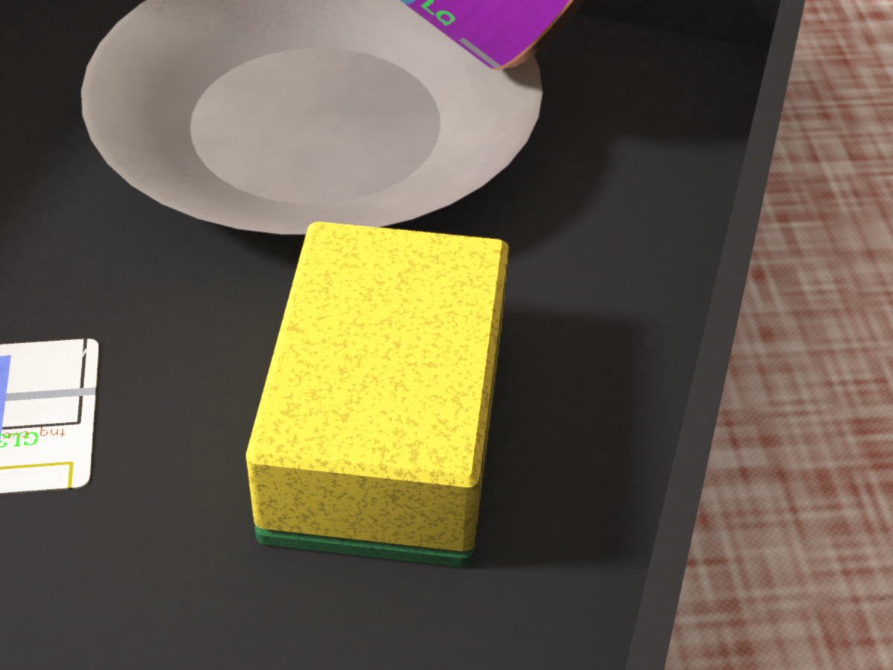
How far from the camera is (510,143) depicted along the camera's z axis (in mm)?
448

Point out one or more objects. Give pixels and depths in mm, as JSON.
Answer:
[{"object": "sponge", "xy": [381, 396], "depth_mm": 353}]

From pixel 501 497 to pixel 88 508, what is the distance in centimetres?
10.9

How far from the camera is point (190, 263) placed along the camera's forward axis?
1.431ft

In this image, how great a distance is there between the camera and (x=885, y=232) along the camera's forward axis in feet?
1.506

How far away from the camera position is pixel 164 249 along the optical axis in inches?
17.33

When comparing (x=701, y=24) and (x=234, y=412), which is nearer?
(x=234, y=412)

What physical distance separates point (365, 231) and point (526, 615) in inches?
4.52

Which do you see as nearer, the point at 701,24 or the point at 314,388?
the point at 314,388

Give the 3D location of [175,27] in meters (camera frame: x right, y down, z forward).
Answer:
(-0.095, -0.107, 0.495)

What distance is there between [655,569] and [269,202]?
0.215m

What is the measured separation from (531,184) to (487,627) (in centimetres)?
16.9

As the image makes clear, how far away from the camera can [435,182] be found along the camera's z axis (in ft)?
1.469

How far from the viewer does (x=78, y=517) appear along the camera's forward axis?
1.214 feet

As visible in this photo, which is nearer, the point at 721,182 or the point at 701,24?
the point at 721,182

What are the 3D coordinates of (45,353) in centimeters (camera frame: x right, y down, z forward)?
(-11.6, 0.5, 40.8)

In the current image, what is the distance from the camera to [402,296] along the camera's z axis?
377 mm

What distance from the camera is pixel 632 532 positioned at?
37.2 cm
